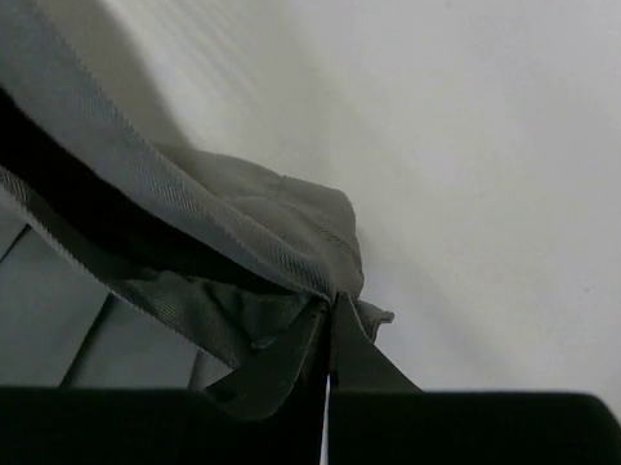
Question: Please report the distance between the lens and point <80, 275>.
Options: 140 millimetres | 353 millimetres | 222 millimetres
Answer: 222 millimetres

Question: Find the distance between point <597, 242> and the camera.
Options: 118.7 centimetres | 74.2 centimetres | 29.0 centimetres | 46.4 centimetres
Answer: 29.0 centimetres

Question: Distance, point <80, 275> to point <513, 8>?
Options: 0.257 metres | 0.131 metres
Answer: 0.257 metres

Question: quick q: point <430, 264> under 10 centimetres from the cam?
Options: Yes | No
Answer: No

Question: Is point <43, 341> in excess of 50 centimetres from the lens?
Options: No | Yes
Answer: No

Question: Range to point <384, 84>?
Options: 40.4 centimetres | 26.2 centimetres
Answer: 26.2 centimetres

